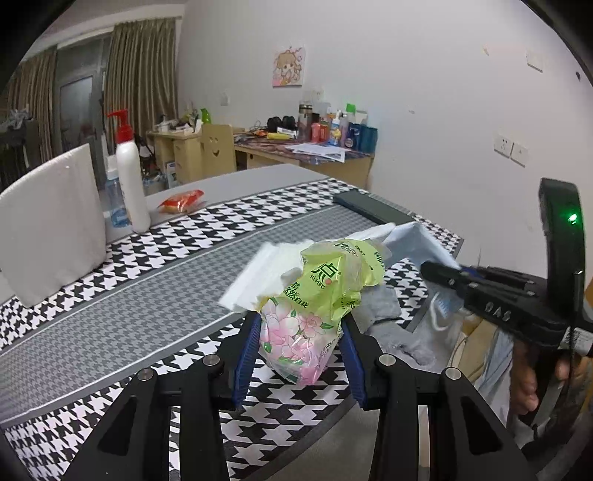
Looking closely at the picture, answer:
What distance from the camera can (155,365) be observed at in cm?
14.7

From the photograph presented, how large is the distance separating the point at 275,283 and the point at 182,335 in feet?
0.346

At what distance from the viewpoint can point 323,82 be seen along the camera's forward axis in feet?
3.508

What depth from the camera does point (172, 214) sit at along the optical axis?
1.156 feet

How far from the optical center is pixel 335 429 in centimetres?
12.7

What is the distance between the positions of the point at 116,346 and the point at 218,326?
10.7 centimetres

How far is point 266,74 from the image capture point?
4.307 ft

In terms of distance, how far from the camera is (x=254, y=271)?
25.2 centimetres

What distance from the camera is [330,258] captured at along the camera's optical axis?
0.103 metres

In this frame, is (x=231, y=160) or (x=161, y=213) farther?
(x=231, y=160)

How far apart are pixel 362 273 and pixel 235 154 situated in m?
1.102

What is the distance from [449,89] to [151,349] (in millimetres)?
1276

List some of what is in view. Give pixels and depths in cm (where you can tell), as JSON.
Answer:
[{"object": "white foam block", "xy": [51, 221]}, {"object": "white pump bottle", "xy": [129, 174], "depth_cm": 24.2}, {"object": "cluttered desk", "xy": [314, 147]}, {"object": "mask", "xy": [419, 241], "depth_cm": 19.3}, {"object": "orange snack packet", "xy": [182, 199], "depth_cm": 35.0}, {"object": "houndstooth runner", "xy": [148, 281], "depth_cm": 22.3}]

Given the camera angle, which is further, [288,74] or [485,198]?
[288,74]

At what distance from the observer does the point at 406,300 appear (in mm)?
237

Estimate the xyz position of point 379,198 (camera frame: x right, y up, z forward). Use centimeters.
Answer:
(18.7, 13.7, 49.0)

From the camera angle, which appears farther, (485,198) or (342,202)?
(485,198)

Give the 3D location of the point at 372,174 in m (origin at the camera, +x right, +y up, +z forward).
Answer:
(0.405, 0.459, 1.148)
